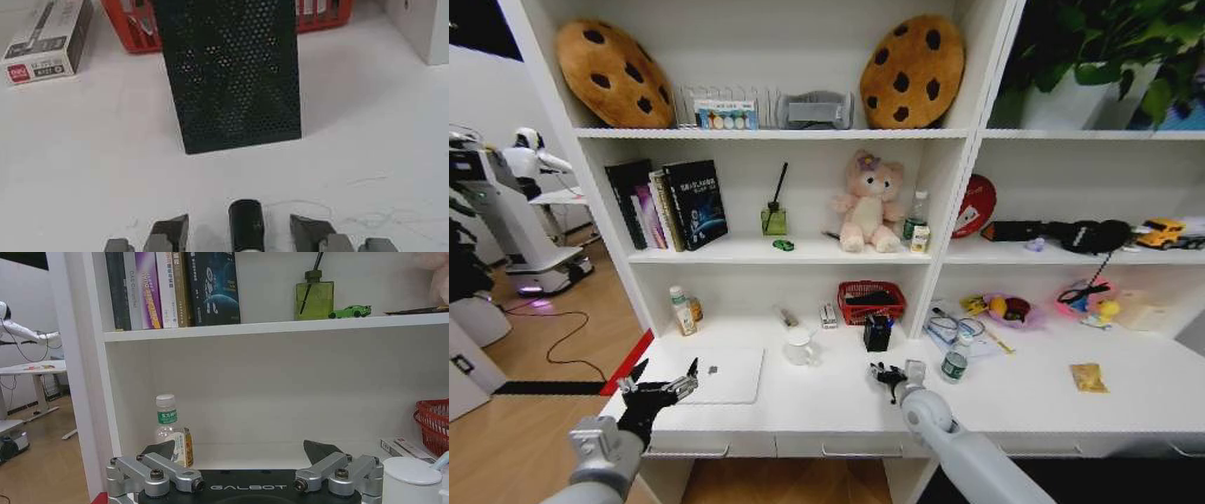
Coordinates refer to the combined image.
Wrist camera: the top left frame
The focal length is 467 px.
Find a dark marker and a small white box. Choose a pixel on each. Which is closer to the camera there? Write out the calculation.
Dark marker: at (247, 234), depth ≈ 19.9 cm
Small white box: at (47, 35), depth ≈ 38.2 cm
Comparison: 19.9 < 38.2
Closer to the camera: dark marker
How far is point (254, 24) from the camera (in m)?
0.226
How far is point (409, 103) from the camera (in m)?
0.283
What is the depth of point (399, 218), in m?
0.215
